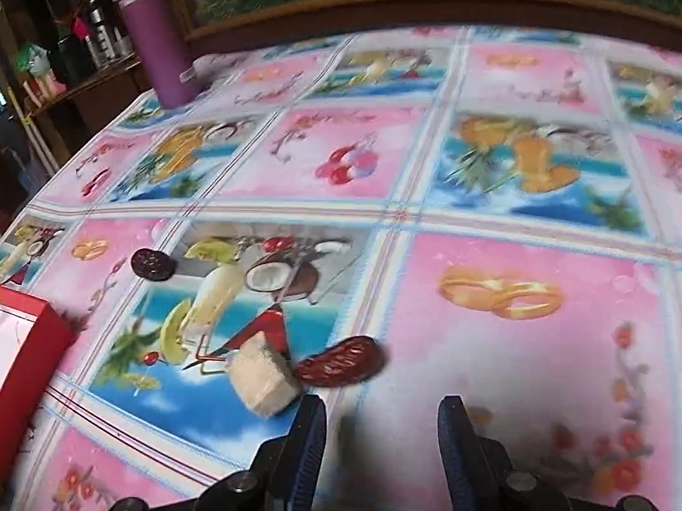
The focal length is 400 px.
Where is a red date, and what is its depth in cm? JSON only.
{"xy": [344, 363], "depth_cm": 14.1}
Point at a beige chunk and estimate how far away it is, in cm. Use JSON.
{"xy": [264, 378], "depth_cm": 13.0}
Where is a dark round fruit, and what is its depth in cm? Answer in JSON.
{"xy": [152, 263], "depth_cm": 19.6}
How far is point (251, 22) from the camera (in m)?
0.986
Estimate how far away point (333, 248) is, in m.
0.196
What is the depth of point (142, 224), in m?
0.244
